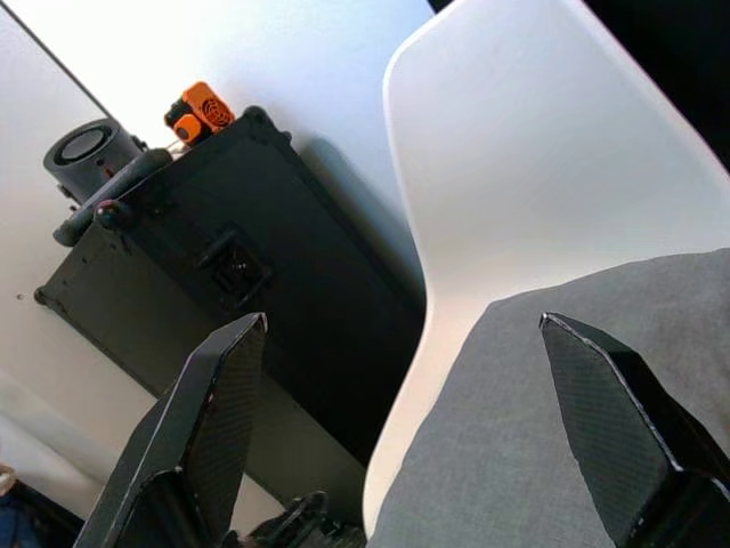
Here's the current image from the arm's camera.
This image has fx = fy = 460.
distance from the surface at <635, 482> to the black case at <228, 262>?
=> around 63.9 cm
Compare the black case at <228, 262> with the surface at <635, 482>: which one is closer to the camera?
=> the surface at <635, 482>
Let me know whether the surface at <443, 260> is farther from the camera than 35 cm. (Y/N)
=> Y
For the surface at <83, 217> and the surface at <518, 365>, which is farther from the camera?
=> the surface at <83, 217>
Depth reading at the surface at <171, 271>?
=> around 59.7 cm
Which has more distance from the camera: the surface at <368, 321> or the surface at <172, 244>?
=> the surface at <368, 321>
